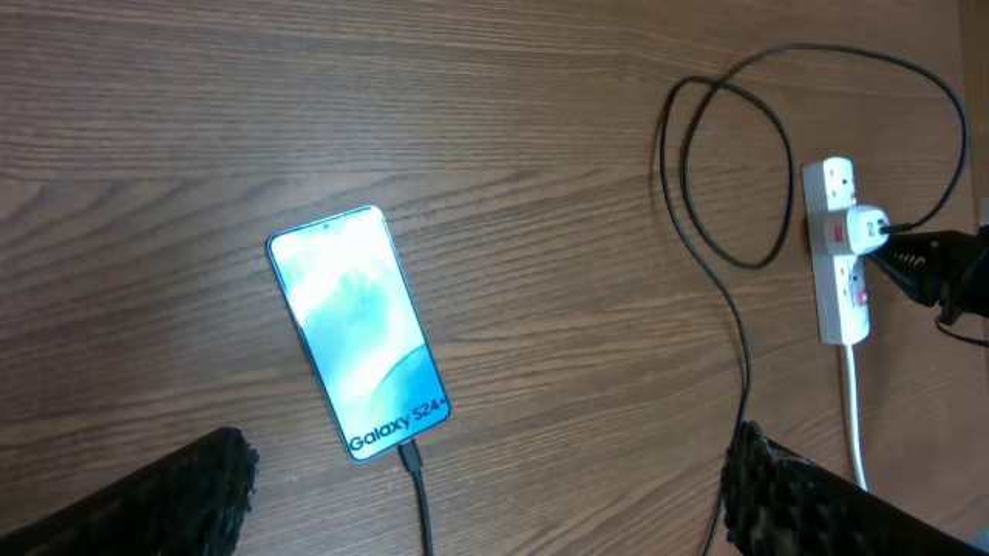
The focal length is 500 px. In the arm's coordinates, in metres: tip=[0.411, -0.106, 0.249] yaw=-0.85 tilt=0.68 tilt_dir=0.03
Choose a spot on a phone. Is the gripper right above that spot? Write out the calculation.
Phone: pixel (334, 255)
Going straight down, the gripper lands at: (314, 346)
Error right in the picture ~ 0.011 m
Error up in the picture ~ 0.058 m
Picture right, in the arm's axes = (cos(yaw), sin(yaw)) = (cos(-0.85), sin(-0.85)) = (0.660, -0.751)
Picture up, in the arm's axes = (-sin(yaw), cos(yaw)) = (0.751, 0.660)
Move = error right * picture right + error up * picture up = 0.011 * (0.660, -0.751) + 0.058 * (0.751, 0.660) = (0.051, 0.030) m
New position = tip + move = (0.411, -0.106) + (0.051, 0.030) = (0.462, -0.076) m
Distance to move = sqrt(0.051**2 + 0.030**2) = 0.059 m
Lined up (within 0.02 m)? 0.059 >= 0.02, so no
